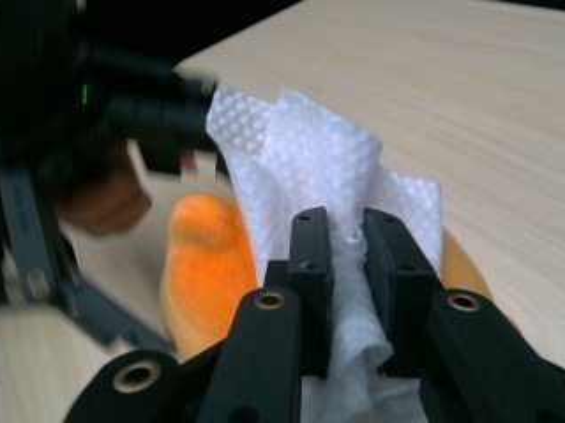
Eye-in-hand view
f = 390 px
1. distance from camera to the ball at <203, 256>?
12.6cm
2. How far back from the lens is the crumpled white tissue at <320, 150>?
13.5cm
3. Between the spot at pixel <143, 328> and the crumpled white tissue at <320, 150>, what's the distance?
8.5cm
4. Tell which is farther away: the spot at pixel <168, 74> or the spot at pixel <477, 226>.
The spot at pixel <477, 226>
